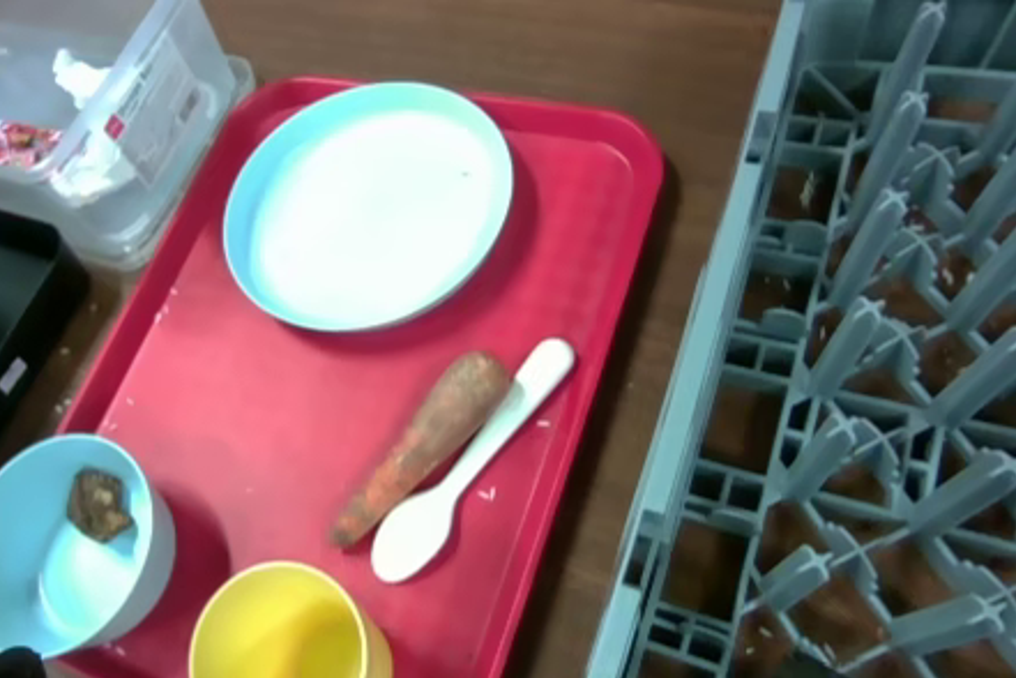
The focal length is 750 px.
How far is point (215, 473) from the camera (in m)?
0.434
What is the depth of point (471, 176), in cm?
46.5
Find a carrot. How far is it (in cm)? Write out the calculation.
Pixel: (461, 402)
Opposite edges: (346, 545), (494, 359)
Span in pixels = √((494 - 346)² + (545 - 359)²) = 238 px
Physical span ≈ 12.1 cm
Distance from the camera = focal length × physical span / span in pixels = 750 × 12.1 / 238 = 38.1 cm
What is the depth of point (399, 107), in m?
0.492
